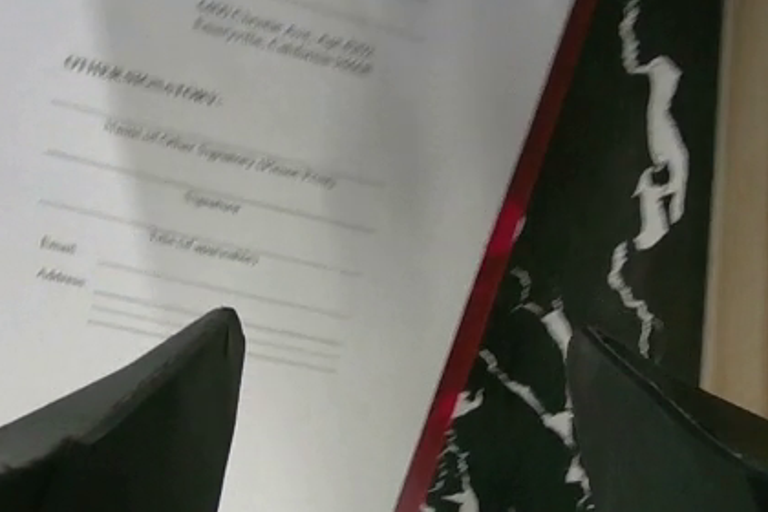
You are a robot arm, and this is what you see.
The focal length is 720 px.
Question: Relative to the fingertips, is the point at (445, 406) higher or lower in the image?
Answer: Lower.

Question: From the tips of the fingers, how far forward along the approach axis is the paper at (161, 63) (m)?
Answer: Approx. 0.068 metres.

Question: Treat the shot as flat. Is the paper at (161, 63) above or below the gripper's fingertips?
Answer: Above.

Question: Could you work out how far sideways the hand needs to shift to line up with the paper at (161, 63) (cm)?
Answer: 5.8 centimetres to the left.

